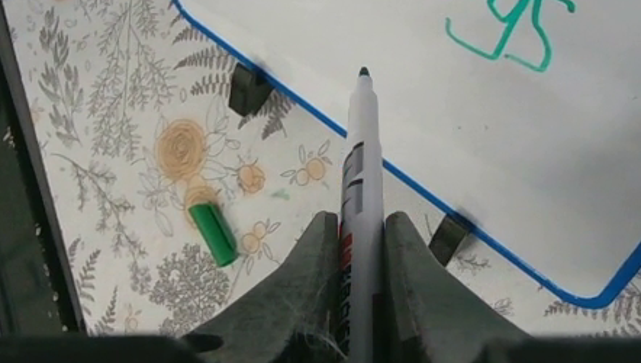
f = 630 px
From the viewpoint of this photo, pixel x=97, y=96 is 450 millimetres away.
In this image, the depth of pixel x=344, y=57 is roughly 291 millimetres.
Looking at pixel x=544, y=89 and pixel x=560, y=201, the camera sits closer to pixel x=544, y=89.
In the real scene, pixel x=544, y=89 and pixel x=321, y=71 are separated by 128 millimetres, point to point.
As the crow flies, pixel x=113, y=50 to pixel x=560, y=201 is 328 millimetres.
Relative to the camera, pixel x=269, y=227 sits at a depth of 380 millimetres.
